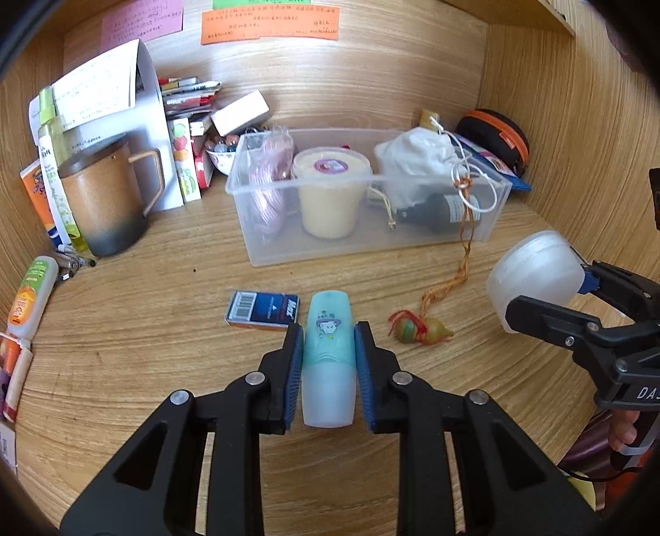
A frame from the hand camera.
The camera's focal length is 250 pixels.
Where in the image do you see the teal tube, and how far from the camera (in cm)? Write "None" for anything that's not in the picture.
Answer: (x=328, y=355), 10.5 centimeters
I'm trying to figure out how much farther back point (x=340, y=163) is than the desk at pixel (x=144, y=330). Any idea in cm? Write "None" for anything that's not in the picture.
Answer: 5.5 centimeters
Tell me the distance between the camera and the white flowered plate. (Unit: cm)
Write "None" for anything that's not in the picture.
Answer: None
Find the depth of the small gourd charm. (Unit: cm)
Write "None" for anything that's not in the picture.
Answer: 14.7 centimeters
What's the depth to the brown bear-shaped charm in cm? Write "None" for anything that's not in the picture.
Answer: None
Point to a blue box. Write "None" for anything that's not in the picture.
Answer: (x=262, y=310)
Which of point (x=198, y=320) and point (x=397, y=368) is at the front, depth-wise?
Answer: point (x=397, y=368)
